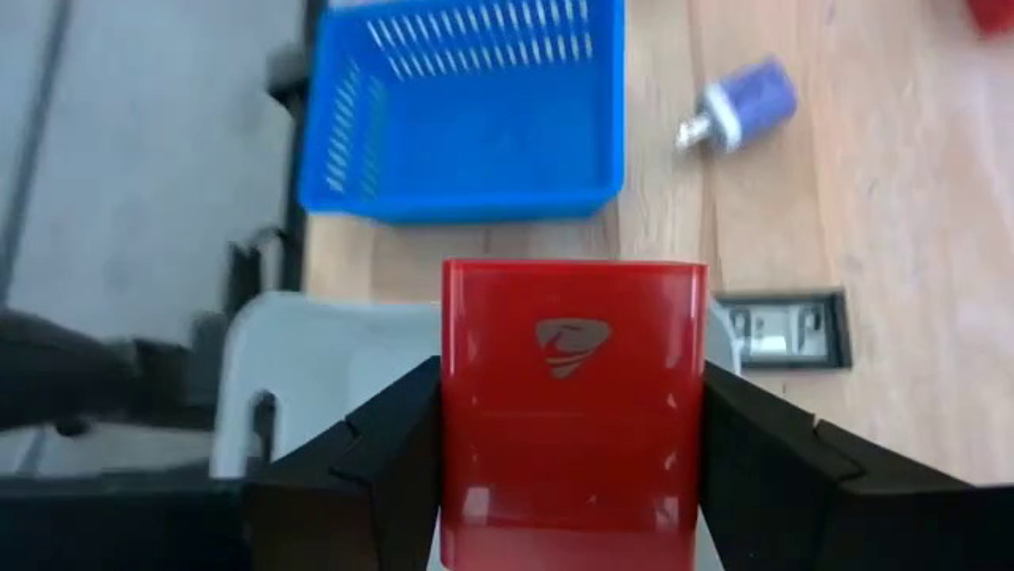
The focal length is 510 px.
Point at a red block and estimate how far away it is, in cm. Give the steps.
Location: (572, 386)
Endpoints: (444, 415), (699, 415)
Size in the image = 699 - 444 = 255 px
Physical size: about 4.2 cm
Depth = focal length * physical size / size in the image = 510 * 4.2 / 255 = 8.4 cm
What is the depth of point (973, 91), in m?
0.232
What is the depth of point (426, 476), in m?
0.083
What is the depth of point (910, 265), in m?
0.225
